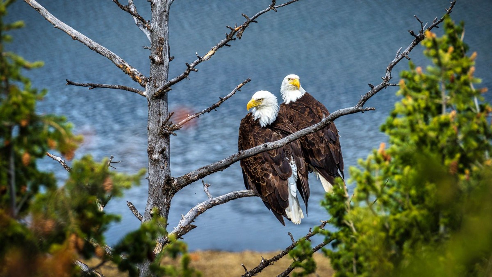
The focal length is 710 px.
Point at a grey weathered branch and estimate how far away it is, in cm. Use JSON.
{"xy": [262, 147], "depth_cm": 396.6}
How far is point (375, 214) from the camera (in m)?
2.913
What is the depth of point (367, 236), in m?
2.880
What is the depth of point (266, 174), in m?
5.201
